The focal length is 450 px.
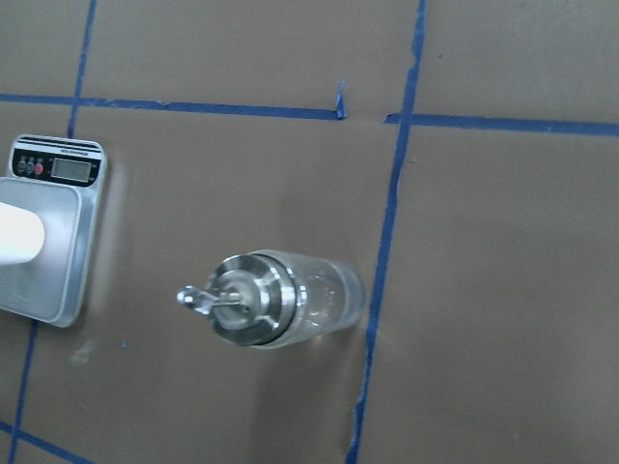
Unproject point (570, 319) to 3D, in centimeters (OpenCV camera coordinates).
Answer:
(19.7, 6.8, 33.9)

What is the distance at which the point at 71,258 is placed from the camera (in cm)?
49.3

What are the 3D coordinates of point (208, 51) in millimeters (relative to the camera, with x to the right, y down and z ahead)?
(-111, -194, 483)

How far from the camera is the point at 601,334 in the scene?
331mm

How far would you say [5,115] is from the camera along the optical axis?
60.0cm

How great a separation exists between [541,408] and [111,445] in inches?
16.90

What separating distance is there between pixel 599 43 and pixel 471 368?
0.276 m

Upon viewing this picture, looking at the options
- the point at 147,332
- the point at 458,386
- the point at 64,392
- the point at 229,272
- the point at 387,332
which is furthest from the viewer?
the point at 64,392

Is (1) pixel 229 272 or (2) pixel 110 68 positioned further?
(2) pixel 110 68

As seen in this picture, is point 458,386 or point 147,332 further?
point 147,332

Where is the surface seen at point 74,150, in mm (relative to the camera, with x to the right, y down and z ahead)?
(-271, -93, 515)

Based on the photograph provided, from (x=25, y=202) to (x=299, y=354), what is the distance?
1.209 ft

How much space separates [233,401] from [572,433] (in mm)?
290

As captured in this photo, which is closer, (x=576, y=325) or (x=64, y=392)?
(x=576, y=325)

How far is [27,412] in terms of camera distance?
0.535 meters

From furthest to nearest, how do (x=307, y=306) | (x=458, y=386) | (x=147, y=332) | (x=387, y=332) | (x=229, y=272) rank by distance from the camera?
(x=147, y=332), (x=387, y=332), (x=458, y=386), (x=307, y=306), (x=229, y=272)

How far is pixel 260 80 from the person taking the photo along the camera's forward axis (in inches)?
17.97

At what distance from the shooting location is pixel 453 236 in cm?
37.5

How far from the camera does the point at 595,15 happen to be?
35.0 centimetres

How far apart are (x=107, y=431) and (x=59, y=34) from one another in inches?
19.36

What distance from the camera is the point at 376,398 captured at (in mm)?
386

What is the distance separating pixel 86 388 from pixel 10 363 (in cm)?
12.9

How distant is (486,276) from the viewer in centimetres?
36.3
